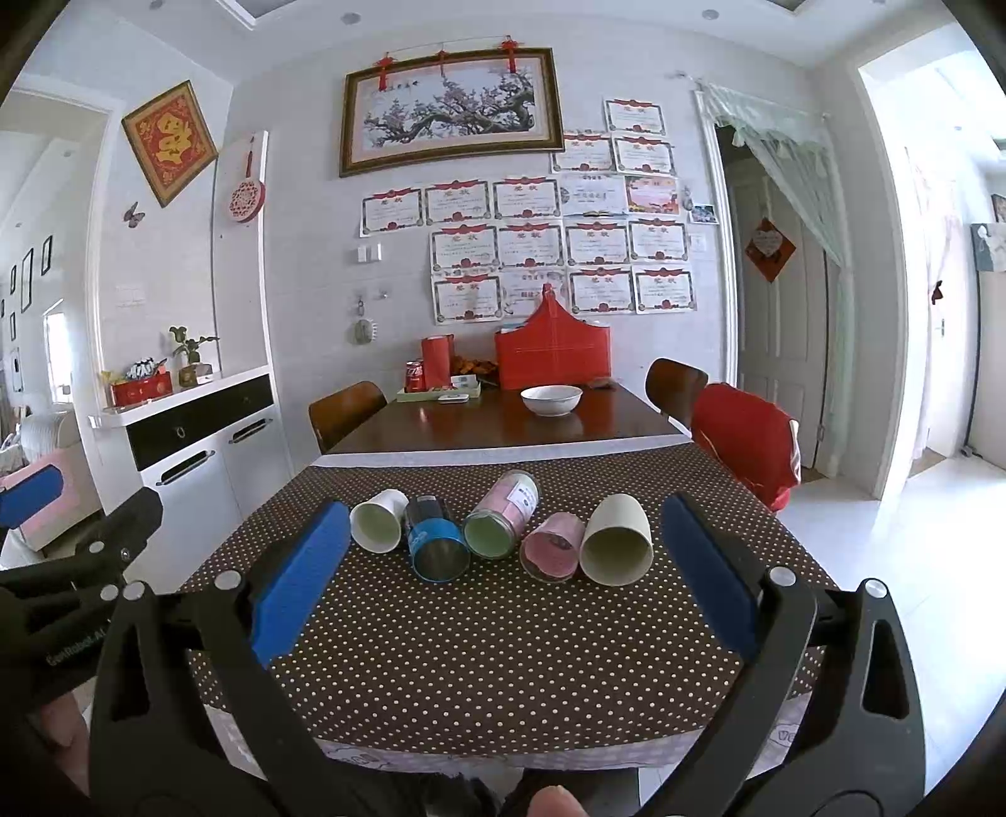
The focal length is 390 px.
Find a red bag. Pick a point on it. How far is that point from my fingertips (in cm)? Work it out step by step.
Where the fingertips would meet: at (508, 498), depth ~ 12.9 cm
Red bag: at (552, 352), depth ~ 128.0 cm
Ahead = object depth - fingertip depth = 128.0 - 12.9 = 115.1 cm
Right of the fingertips ~ 15.7 cm
Down from the fingertips ~ -16.7 cm
Straight-line distance = sqrt(ahead**2 + right**2 + down**2) = sqrt(115.1**2 + 15.7**2 + (-16.7)**2) = 117.4 cm
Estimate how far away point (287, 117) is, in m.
1.236
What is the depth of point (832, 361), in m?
1.428
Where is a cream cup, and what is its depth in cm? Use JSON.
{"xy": [617, 540], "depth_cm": 37.9}
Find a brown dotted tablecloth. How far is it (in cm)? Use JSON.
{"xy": [490, 647], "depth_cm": 29.4}
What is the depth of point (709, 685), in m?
0.216
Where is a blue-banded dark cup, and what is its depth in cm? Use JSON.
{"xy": [435, 546], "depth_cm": 37.9}
